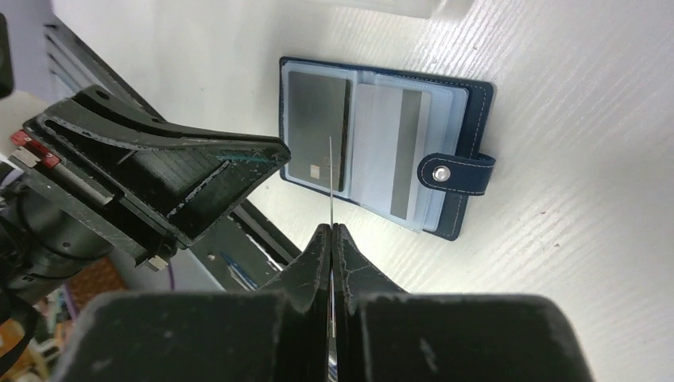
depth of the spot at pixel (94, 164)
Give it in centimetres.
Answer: about 17.5 cm
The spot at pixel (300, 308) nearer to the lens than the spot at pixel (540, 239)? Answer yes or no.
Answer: yes
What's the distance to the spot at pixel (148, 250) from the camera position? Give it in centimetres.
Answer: about 19.4 cm
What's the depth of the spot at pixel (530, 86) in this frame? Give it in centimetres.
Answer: about 17.9 cm
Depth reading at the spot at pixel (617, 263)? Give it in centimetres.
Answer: about 18.2 cm
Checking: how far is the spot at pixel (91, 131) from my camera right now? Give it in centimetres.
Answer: about 16.9 cm
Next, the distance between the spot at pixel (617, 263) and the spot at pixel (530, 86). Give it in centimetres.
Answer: about 10.6 cm
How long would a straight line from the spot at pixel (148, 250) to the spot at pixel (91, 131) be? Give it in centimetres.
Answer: about 6.9 cm
